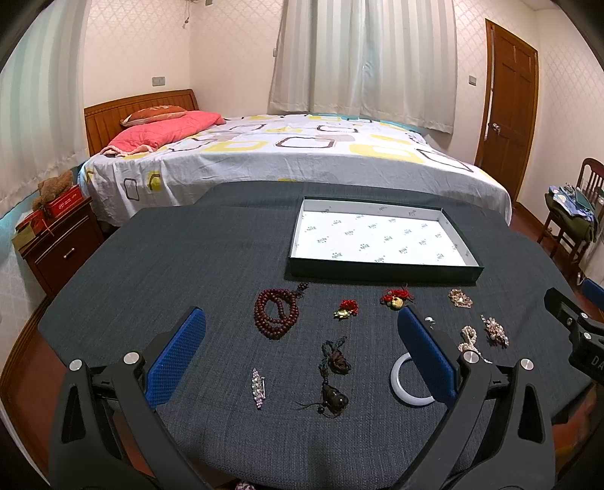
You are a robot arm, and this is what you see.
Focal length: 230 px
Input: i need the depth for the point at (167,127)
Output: 106.2 centimeters
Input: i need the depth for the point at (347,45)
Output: 137.6 centimeters
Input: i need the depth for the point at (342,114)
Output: 174.2 centimeters
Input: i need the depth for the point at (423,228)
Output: 45.6 centimeters
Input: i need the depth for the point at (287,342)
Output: 25.4 centimeters
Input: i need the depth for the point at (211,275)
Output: 34.2 centimeters
